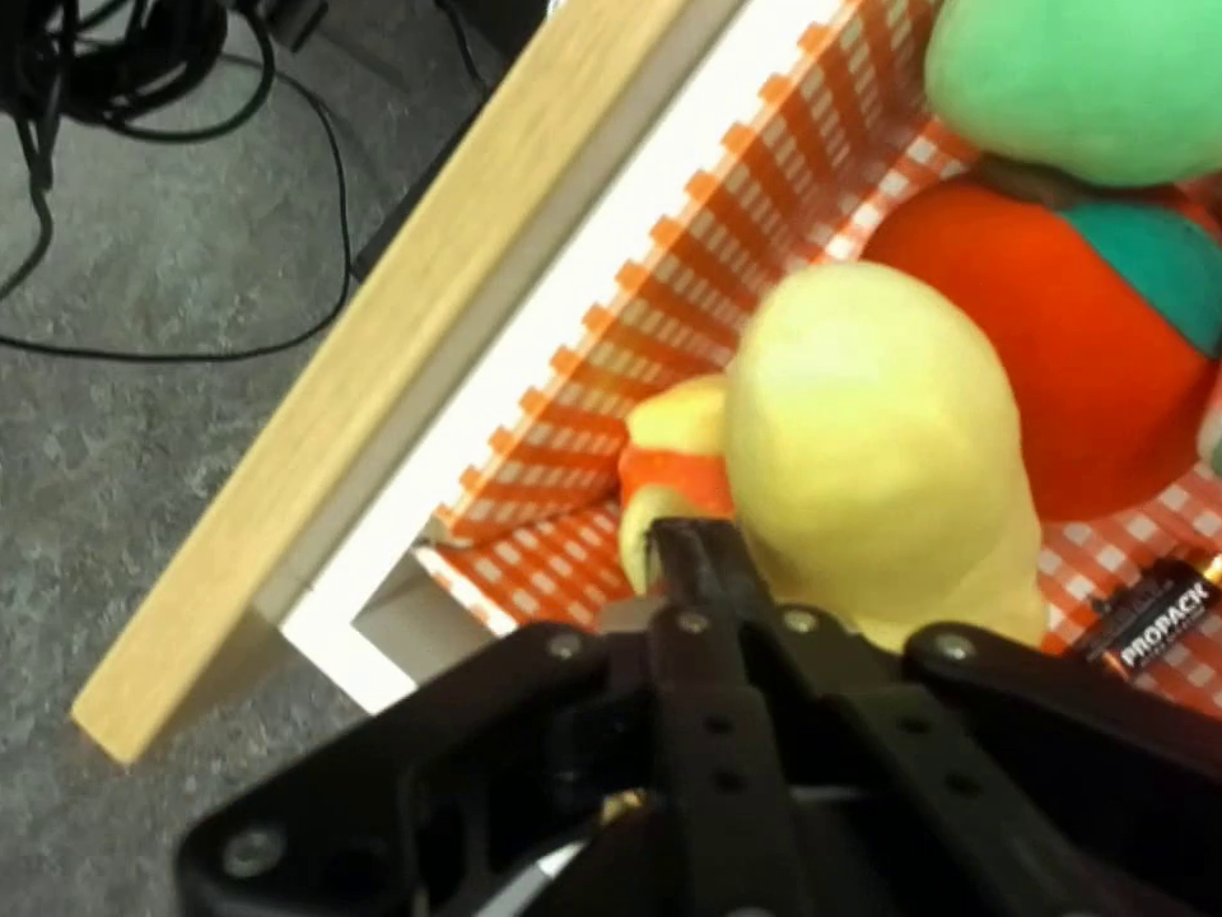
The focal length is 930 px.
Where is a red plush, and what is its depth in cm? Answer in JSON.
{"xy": [1046, 357], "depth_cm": 19.2}
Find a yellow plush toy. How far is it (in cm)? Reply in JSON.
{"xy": [868, 447], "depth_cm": 15.3}
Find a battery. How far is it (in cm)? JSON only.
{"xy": [1160, 623], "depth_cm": 25.5}
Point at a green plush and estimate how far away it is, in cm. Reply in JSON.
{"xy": [1123, 89], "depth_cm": 16.7}
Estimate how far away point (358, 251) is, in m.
1.052
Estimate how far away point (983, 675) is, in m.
0.114
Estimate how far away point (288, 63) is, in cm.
103.6
